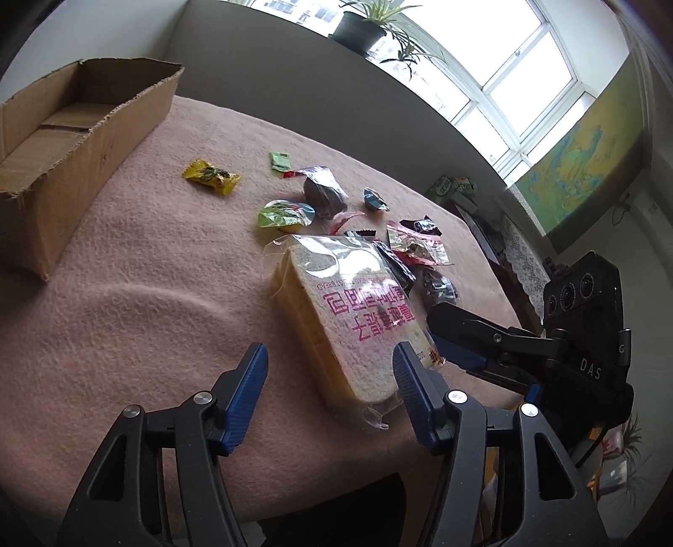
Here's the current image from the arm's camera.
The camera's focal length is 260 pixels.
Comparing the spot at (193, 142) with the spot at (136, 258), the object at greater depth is the spot at (193, 142).
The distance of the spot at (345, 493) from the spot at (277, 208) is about 0.20m.
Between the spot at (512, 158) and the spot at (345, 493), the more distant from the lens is the spot at (512, 158).
